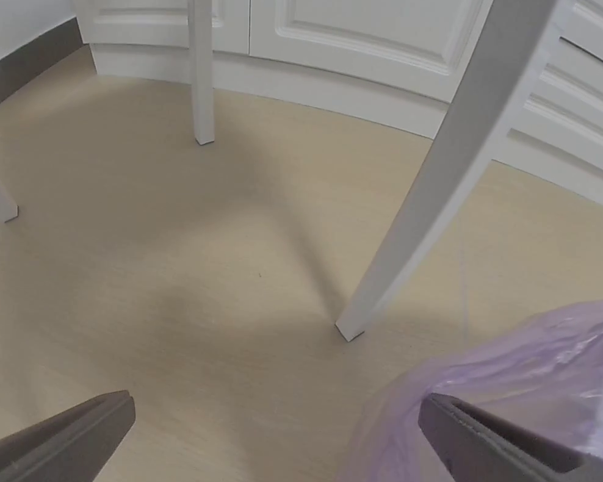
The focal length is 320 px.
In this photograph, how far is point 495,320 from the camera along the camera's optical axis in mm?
366

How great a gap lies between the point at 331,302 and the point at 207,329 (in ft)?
0.456

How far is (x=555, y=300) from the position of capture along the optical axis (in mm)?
397

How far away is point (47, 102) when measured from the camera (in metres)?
0.527

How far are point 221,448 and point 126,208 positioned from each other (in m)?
0.322

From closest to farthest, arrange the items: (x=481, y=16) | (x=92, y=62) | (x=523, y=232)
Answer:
(x=481, y=16), (x=523, y=232), (x=92, y=62)

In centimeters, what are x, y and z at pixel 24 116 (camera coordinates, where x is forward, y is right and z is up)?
(49.3, -58.1, 26.8)

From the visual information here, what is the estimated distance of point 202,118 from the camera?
0.449 metres

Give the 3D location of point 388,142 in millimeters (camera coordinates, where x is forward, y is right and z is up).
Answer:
(557, 160, 179)

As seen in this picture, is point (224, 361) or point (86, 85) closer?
point (224, 361)

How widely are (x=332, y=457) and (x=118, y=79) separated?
2.612 feet

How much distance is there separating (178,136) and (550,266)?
2.120 feet

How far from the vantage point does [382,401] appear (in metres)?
0.293

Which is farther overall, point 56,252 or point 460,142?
point 56,252

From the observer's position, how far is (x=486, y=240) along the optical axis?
1.461 ft

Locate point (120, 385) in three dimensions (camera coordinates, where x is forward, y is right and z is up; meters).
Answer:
(0.262, -0.175, -0.142)

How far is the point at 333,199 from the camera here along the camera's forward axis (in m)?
0.450

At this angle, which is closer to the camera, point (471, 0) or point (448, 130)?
point (448, 130)

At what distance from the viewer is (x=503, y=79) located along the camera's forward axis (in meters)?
0.109

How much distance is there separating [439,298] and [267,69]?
0.489 metres

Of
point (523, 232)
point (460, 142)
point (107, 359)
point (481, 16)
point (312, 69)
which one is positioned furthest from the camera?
point (312, 69)

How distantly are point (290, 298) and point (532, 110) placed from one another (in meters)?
0.527

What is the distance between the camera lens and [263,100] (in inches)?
23.15
